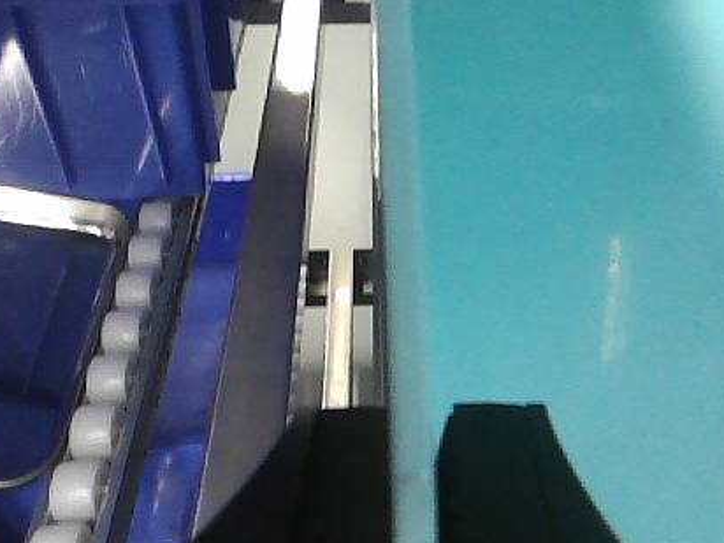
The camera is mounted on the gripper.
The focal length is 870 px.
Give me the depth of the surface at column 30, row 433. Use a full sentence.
Seen from the camera, the surface at column 30, row 433 lies at a depth of 47.6 cm.
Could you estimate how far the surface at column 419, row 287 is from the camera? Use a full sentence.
The surface at column 419, row 287 is at a depth of 13.1 cm.
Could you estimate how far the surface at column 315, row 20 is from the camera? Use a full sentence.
The camera sees the surface at column 315, row 20 at a depth of 76.9 cm.
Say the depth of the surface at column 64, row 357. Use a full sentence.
The distance from the camera to the surface at column 64, row 357 is 51.6 cm.
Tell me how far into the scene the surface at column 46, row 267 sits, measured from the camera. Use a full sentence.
The distance from the camera to the surface at column 46, row 267 is 56.4 cm.
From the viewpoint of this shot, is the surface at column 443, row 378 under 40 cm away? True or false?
True
